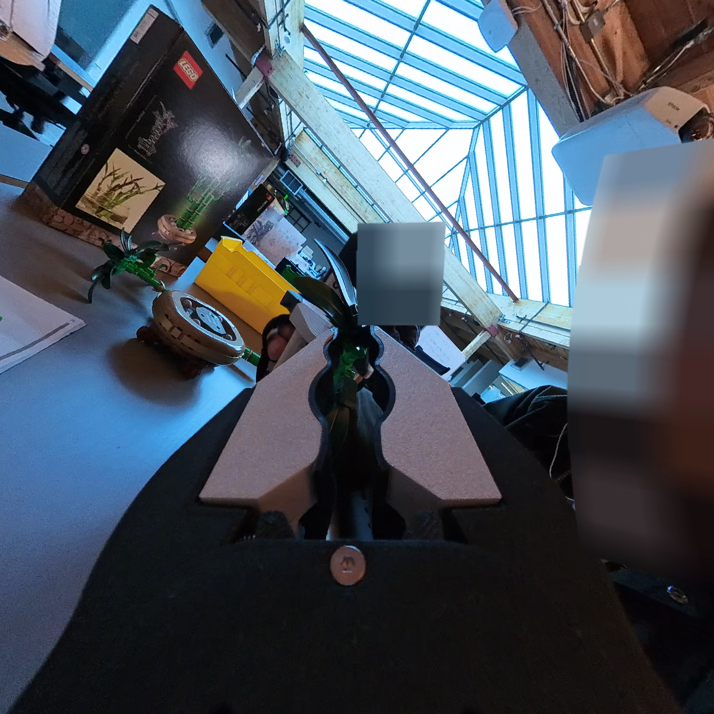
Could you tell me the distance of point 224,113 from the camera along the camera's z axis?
396mm

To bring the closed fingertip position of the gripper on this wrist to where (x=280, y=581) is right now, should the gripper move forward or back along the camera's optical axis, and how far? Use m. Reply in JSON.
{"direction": "back", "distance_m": 0.104}

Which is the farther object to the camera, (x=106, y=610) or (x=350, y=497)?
(x=350, y=497)

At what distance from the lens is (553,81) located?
2.03 meters

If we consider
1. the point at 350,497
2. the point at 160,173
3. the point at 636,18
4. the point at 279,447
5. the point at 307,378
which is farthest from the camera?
the point at 636,18

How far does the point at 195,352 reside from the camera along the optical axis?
0.30 meters

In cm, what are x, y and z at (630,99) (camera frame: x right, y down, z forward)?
(154.9, -145.4, 169.4)

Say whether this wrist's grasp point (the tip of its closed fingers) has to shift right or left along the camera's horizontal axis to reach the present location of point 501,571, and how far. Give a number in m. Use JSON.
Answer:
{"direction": "right", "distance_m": 0.024}

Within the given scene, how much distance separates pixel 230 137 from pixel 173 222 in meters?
0.15

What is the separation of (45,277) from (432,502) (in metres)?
0.38

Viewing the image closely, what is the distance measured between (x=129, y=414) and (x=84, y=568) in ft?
0.36

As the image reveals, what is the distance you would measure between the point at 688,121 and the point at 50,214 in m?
2.62

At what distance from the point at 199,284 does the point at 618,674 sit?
0.65 m

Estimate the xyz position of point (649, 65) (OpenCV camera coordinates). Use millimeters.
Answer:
(2032, -2027, 2082)

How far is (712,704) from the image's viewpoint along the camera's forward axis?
0.20 metres

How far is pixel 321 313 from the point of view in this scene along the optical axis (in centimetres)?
20.0

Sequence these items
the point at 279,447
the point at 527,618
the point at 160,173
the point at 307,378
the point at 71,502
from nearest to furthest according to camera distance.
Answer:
the point at 527,618
the point at 279,447
the point at 307,378
the point at 71,502
the point at 160,173

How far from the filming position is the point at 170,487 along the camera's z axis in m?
0.07

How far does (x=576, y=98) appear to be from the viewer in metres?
2.06

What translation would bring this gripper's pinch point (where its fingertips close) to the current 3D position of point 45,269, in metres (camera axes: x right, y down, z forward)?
(-0.292, -0.068, 0.129)

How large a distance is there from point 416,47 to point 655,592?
23.297 ft

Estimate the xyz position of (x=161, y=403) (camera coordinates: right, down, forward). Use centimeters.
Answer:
(-16.8, 4.0, 25.7)

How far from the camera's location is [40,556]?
131 millimetres

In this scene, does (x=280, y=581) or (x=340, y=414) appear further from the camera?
(x=340, y=414)

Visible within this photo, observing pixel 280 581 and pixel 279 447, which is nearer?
pixel 280 581

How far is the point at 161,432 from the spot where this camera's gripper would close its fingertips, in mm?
187

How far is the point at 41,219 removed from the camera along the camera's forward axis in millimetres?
343
